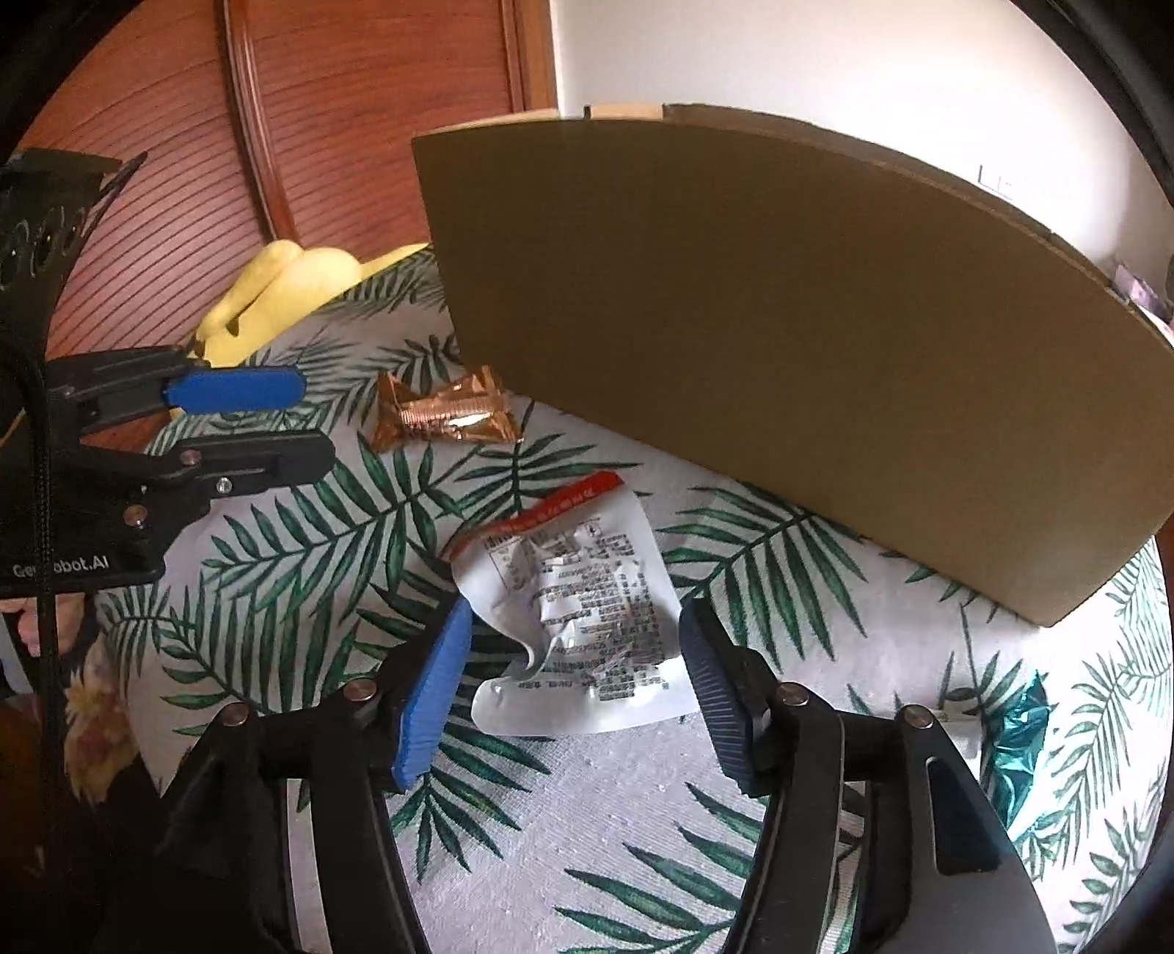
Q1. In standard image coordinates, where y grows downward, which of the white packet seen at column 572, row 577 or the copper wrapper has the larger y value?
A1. the white packet

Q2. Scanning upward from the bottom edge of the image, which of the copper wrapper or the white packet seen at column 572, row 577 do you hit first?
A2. the white packet

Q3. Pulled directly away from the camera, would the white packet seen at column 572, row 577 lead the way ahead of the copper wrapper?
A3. no

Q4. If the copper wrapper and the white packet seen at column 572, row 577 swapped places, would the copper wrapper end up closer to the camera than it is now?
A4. yes

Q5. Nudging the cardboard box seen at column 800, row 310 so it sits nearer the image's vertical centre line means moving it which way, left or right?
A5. left

